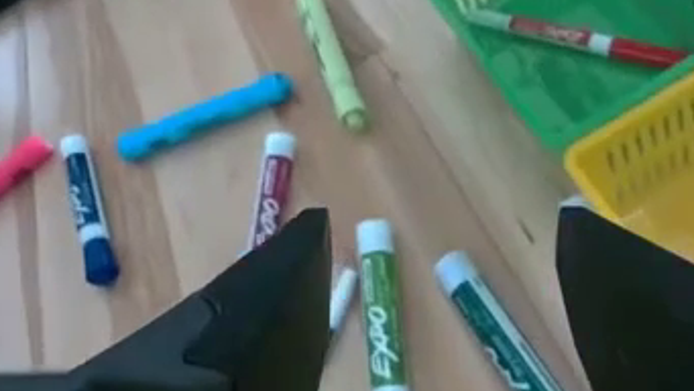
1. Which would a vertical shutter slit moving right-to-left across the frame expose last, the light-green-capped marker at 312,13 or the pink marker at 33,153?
The pink marker
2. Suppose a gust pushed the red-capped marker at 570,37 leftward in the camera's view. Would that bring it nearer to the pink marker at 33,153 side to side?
Yes
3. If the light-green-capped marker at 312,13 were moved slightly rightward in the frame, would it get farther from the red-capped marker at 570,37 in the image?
No
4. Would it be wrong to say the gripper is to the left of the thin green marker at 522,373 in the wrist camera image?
No
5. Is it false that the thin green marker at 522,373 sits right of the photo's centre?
No
